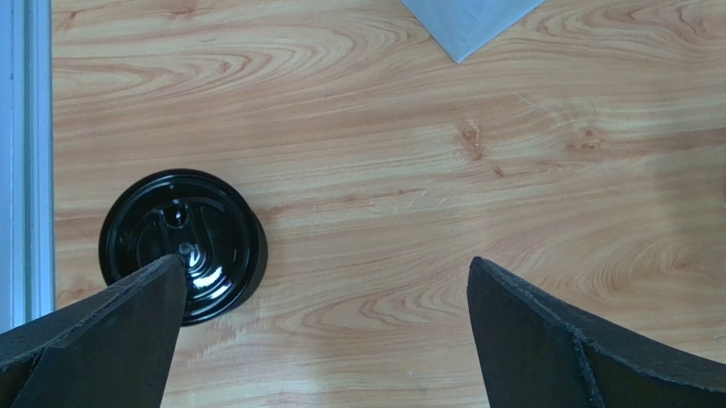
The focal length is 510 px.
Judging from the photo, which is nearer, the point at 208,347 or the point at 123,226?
the point at 123,226

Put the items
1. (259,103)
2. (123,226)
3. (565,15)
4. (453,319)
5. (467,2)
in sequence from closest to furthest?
(123,226) < (467,2) < (453,319) < (259,103) < (565,15)

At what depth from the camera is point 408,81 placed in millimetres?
402

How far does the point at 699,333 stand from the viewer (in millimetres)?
377

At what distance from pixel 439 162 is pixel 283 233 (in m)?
0.130

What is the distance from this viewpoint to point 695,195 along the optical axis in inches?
15.63

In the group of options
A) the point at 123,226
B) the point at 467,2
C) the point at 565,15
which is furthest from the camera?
the point at 565,15

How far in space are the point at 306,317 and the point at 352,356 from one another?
0.141 feet

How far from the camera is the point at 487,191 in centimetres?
38.8

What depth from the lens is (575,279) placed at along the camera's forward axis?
1.243 feet

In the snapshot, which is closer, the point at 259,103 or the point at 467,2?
the point at 467,2

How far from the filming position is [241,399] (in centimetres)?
34.7

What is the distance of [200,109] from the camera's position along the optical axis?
15.26 inches

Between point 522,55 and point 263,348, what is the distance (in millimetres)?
303

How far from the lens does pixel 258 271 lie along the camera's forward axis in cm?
31.6

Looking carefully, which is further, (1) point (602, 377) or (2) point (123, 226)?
(2) point (123, 226)

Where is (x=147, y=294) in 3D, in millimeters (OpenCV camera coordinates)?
(-51, 21, 115)

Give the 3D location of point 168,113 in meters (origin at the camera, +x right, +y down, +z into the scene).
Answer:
(-0.153, -0.071, 0.385)

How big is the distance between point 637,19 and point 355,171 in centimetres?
26.4

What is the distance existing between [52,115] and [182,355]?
0.215m

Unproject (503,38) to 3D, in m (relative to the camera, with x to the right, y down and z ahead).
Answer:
(0.112, -0.133, 0.414)

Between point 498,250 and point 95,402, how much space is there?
32.7cm

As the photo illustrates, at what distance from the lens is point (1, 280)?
38.6cm
